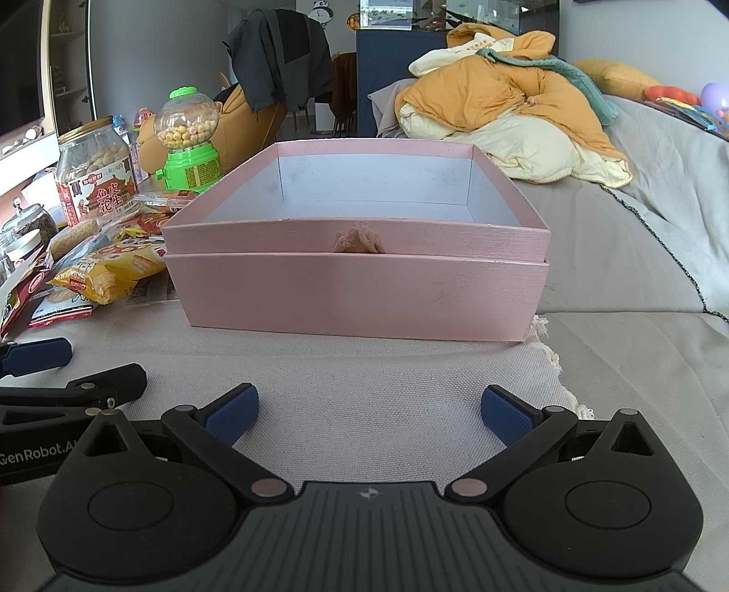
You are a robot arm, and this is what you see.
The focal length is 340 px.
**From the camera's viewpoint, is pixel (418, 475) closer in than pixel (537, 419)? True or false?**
False

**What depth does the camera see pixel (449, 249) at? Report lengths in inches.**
Approx. 5.9 in

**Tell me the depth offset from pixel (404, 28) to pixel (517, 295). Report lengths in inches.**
Approx. -39.5 in

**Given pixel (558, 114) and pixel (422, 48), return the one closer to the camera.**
Pixel (558, 114)

